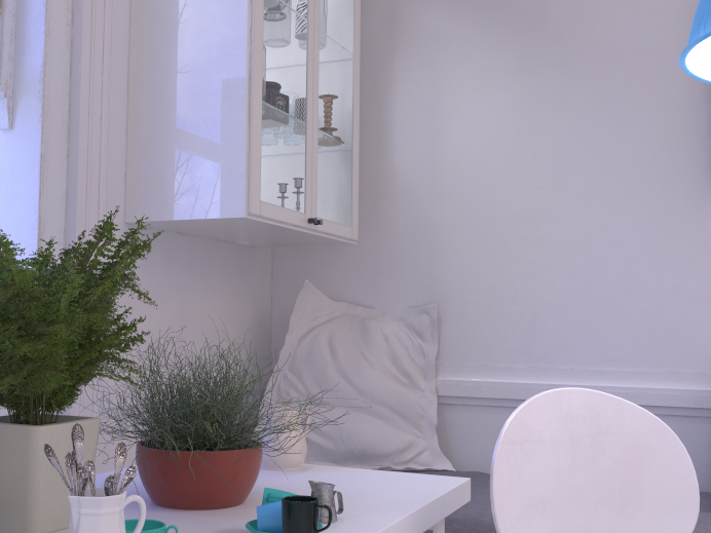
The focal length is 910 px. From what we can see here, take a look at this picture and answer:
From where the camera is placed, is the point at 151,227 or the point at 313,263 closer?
the point at 151,227

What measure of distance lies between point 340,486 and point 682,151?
1679 millimetres

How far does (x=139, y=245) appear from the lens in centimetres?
148

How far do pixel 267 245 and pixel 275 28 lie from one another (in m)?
0.91

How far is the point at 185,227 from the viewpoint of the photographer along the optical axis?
105 inches

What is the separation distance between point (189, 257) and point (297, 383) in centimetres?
58

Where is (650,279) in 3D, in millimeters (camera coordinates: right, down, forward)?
(923, 42, 2930)

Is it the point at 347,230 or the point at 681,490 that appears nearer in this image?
the point at 681,490

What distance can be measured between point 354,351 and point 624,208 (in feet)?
3.24

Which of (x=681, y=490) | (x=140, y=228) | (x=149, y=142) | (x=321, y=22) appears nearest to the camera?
(x=140, y=228)

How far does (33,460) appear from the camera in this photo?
1345 mm

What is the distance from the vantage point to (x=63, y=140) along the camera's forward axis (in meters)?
2.35

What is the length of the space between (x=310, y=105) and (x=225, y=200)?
1.73ft

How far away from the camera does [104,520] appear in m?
1.04

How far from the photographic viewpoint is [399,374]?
10.2 feet

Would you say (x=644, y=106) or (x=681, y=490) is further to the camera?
(x=644, y=106)

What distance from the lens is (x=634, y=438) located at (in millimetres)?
1743

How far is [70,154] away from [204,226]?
45 cm

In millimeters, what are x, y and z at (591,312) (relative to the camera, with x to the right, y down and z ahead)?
(755, 149, 2989)

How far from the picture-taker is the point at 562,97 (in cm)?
307

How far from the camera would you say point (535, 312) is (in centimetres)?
305

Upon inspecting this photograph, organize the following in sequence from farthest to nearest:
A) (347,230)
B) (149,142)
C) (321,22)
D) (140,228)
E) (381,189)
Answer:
(381,189) > (347,230) > (321,22) > (149,142) > (140,228)

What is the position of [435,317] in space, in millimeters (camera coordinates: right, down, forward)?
(271, 176, 3147)
